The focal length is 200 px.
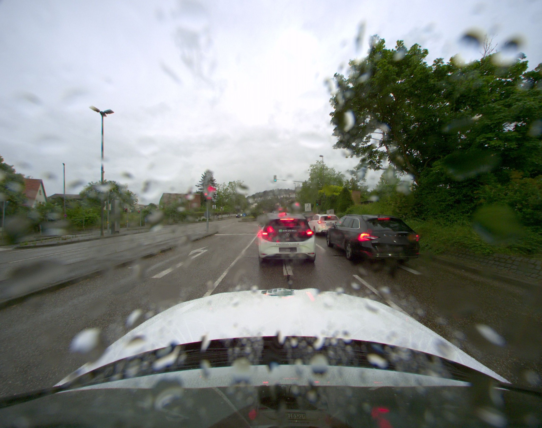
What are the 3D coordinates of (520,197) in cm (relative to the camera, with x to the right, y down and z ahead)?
(758, -47, 627)

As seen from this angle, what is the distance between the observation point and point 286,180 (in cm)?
2963

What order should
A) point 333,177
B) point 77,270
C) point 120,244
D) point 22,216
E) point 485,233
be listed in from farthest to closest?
point 333,177 > point 22,216 > point 120,244 > point 485,233 > point 77,270

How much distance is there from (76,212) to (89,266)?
41576 mm

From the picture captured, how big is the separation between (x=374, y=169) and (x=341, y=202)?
1090 centimetres

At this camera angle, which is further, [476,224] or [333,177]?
[333,177]

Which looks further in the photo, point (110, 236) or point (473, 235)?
point (110, 236)

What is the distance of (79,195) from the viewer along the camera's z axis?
65723 mm

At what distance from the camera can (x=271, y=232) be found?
606 centimetres

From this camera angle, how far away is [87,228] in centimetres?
3210

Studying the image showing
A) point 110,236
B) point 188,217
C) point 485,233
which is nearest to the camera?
point 485,233

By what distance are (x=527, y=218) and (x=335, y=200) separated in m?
22.0

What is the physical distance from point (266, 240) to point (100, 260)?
17.2 feet

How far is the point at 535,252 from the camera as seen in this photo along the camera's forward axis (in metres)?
5.27

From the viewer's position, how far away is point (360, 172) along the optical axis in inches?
615

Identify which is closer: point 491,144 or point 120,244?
point 491,144

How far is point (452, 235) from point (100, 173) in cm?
2236

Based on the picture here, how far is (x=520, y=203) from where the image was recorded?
243 inches

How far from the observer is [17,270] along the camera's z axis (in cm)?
596

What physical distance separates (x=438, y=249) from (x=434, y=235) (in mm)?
669

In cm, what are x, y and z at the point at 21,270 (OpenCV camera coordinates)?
(-753, 169, 602)

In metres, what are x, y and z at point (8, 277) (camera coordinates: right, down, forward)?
(-6.85, 1.65, 5.21)

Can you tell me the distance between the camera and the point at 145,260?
270 inches
